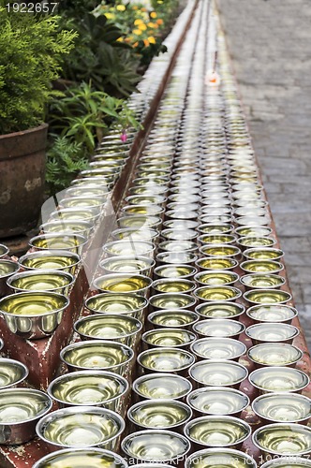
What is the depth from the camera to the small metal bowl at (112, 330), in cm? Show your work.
Opposite edges: (75, 322), (140, 333)
True span across the line of sight ≈ 20.7 cm
Span in the image = √((140 - 75)² + (333 - 322)²) = 66 px
Focal length ≈ 720 px
Distance from the camera = focal length × true span / span in the image = 720 × 20.7 / 66 = 225.8 cm
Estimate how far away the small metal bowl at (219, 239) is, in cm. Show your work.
Opposite edges: (198, 239), (236, 238)
True span across the line of sight ≈ 16.9 cm
Span in the image = √((236 - 198)² + (239 - 238)²) = 38 px
Distance from the camera = focal length × true span / span in the image = 720 × 16.9 / 38 = 320.2 cm
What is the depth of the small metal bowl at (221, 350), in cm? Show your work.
Opposite edges: (190, 349), (246, 349)
True span across the line of sight ≈ 17.9 cm
Span in the image = 246 - 190 = 56 px
Distance from the camera = focal length × true span / span in the image = 720 × 17.9 / 56 = 230.1 cm
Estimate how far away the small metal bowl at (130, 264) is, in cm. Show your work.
Opposite edges: (99, 263), (154, 266)
True span across the line of sight ≈ 20.8 cm
Span in the image = √((154 - 99)² + (266 - 263)²) = 55 px
Distance from the camera = focal length × true span / span in the image = 720 × 20.8 / 55 = 272.3 cm
